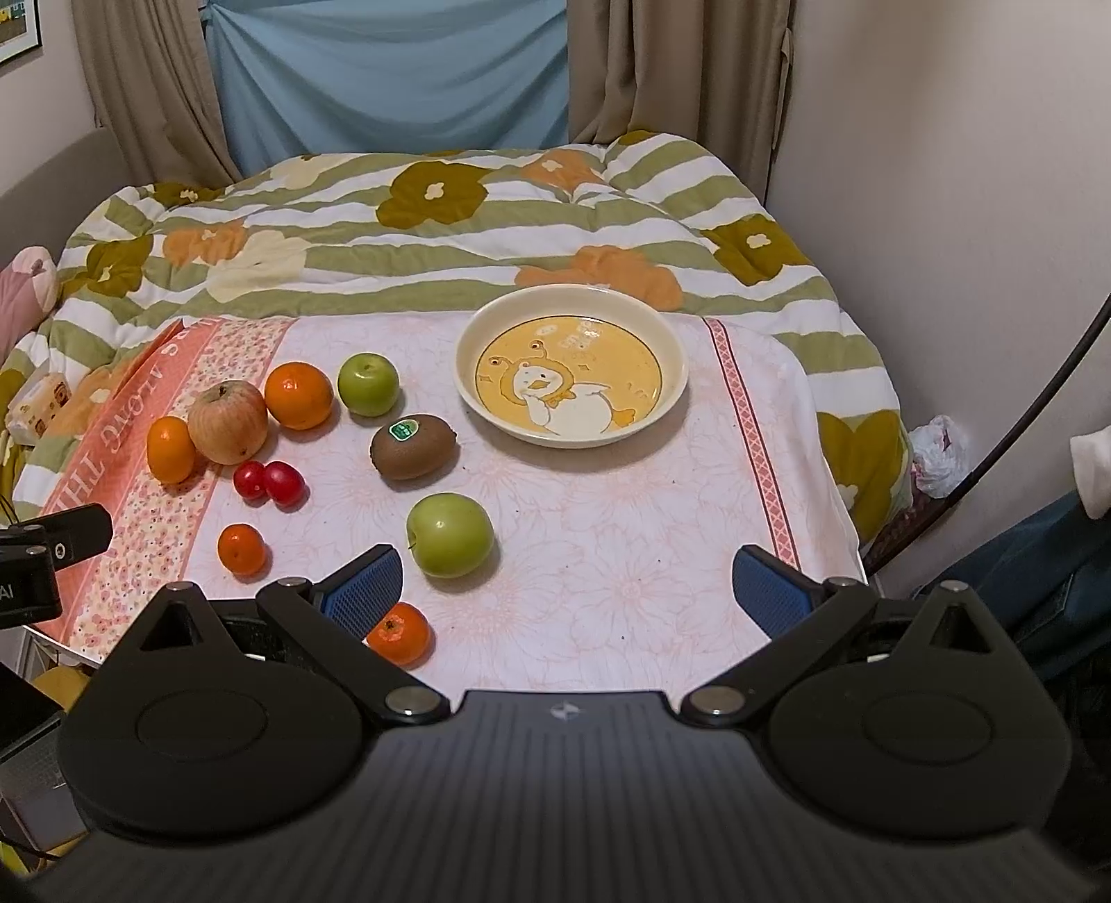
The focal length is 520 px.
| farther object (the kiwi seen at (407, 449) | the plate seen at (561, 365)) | plate |
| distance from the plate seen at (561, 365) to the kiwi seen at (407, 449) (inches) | 7 |
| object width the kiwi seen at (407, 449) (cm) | 4 |
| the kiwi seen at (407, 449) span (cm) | 6 |
